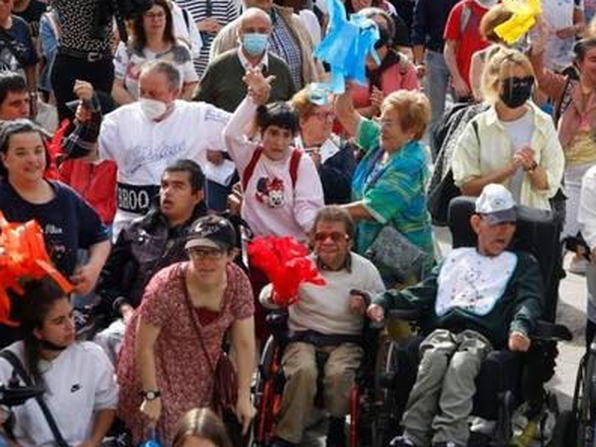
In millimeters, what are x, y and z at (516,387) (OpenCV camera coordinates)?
(933, 699, 6679)

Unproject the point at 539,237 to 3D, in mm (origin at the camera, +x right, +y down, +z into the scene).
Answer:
(1101, 61, 7125)

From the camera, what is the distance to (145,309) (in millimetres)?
6496

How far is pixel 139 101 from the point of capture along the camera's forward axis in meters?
7.86

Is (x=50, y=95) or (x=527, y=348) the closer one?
(x=527, y=348)

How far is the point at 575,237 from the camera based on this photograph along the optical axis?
23.8 ft

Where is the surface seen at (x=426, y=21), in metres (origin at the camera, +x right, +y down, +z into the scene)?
(0.96, -1.51, 11.61)

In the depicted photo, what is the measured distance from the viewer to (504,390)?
21.5ft

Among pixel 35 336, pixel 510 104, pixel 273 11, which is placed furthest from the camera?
pixel 273 11

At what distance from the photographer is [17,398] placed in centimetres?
600

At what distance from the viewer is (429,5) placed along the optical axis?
1157cm

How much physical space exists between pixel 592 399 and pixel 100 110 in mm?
3163

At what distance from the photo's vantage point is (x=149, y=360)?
645 cm

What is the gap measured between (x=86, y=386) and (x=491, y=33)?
4507 mm

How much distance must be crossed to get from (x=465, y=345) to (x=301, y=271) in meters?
0.81

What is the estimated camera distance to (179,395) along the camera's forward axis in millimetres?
6544

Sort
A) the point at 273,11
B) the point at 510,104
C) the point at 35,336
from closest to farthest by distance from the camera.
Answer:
the point at 35,336, the point at 510,104, the point at 273,11

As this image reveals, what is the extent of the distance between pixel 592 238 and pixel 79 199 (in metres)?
2.32

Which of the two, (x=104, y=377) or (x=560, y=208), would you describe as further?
(x=560, y=208)

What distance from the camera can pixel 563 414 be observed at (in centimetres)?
681

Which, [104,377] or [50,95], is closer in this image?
[104,377]

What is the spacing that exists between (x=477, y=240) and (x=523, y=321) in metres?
0.53

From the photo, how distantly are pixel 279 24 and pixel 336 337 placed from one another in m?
3.25
